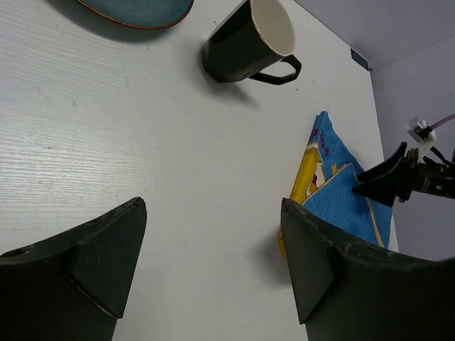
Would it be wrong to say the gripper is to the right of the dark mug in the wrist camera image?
Yes.
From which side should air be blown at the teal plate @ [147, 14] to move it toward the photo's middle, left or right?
Left.
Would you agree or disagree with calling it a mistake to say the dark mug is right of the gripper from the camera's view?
Disagree.
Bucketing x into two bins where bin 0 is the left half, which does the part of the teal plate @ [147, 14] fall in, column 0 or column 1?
Column 0.
